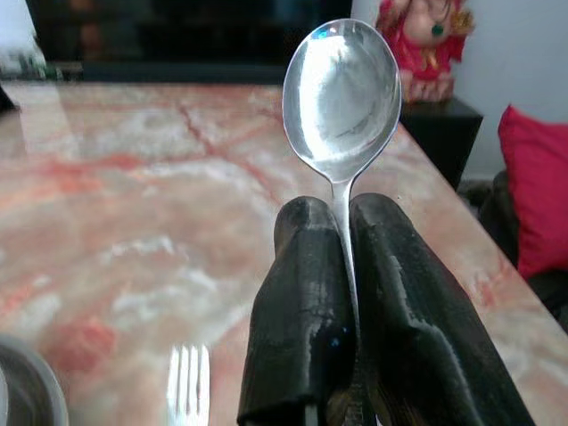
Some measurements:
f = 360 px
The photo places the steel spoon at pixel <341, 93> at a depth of 12 cm.
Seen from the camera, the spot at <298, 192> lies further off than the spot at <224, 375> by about 18 cm.
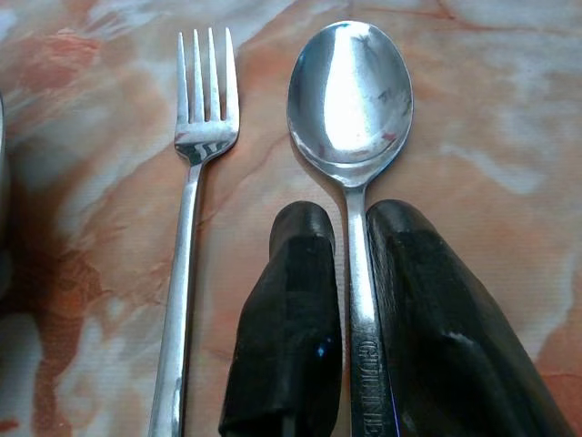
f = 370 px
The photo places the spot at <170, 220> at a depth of 12 cm.
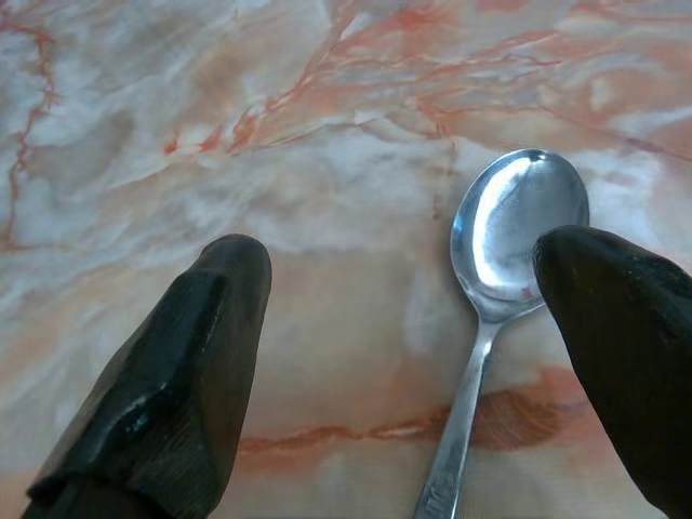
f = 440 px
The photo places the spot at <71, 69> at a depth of 32 cm.
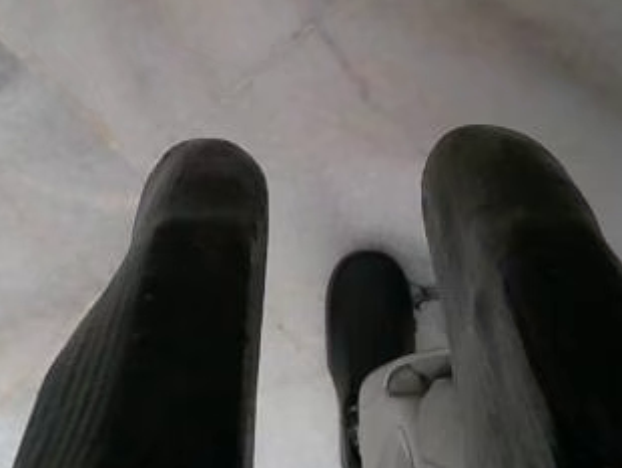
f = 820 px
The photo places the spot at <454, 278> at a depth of 9 cm.
